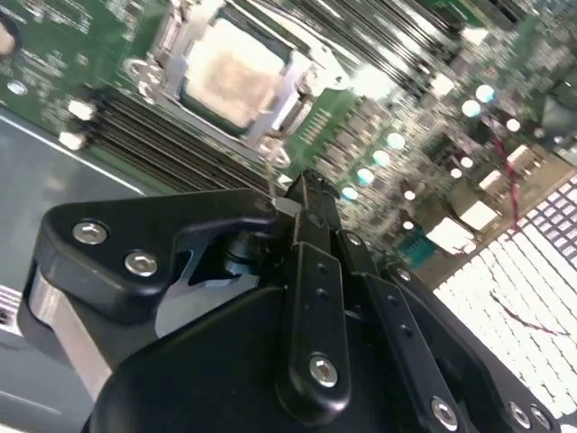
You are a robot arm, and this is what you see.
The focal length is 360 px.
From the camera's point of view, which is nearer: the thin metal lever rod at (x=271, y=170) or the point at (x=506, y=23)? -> The point at (x=506, y=23), by the look of it.
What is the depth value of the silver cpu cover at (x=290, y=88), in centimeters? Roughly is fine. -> About 19 cm.
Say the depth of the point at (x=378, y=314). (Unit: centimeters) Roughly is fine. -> 9 cm, roughly.
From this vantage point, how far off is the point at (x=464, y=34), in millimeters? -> 162 mm, roughly.
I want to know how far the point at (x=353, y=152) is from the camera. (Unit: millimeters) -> The depth is 209 mm.
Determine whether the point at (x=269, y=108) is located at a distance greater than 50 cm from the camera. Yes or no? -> No
